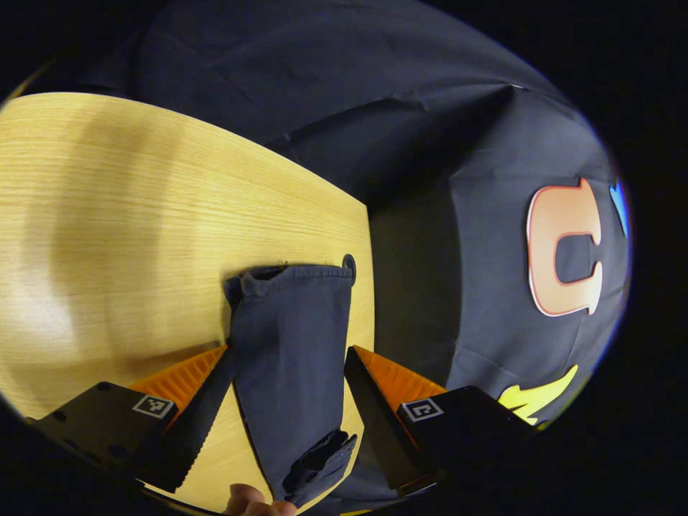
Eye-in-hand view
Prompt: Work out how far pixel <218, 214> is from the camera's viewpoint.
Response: 14.1 cm

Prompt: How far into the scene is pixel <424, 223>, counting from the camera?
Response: 42.2 cm

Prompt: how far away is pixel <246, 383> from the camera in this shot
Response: 14.2 cm

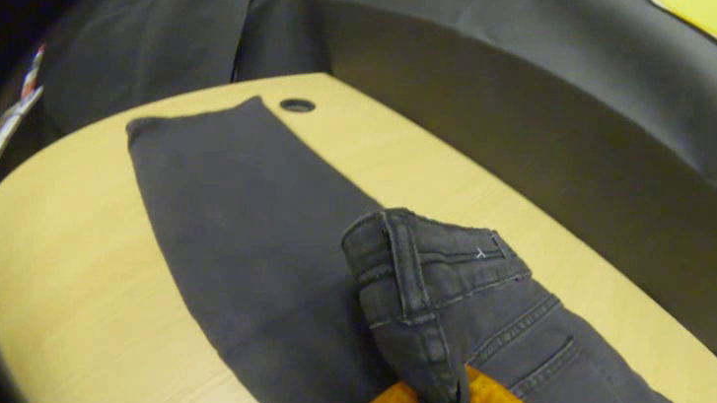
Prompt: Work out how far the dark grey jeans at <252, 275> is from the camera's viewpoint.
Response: 20.3 cm

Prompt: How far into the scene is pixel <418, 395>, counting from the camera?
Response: 10.7 cm

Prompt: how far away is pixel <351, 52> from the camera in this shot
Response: 51.8 cm

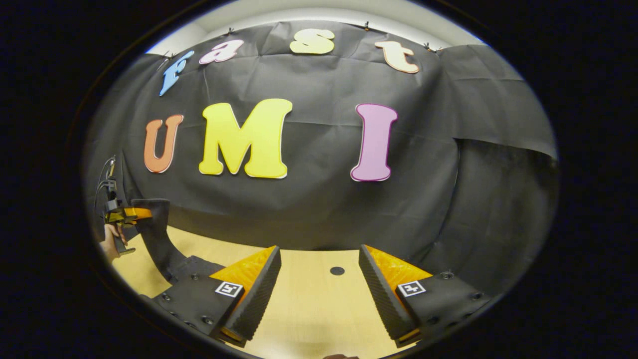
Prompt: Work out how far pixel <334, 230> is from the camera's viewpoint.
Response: 72.0 cm

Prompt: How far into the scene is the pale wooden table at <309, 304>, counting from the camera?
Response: 39.3 cm

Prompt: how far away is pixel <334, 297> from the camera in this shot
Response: 43.3 cm

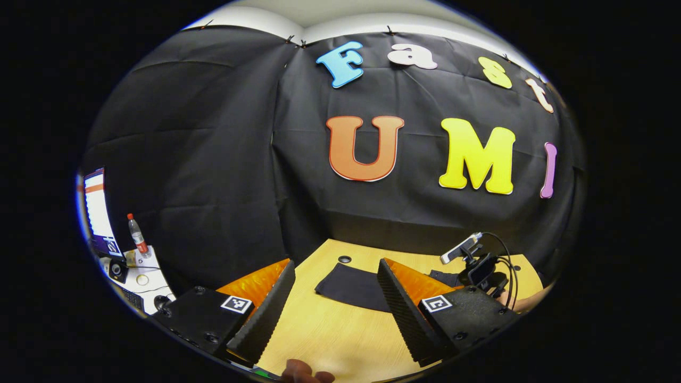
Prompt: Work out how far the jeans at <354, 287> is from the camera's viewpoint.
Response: 45.6 cm

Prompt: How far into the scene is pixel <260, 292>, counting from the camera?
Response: 8.3 cm

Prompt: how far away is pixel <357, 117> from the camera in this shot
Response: 61.6 cm

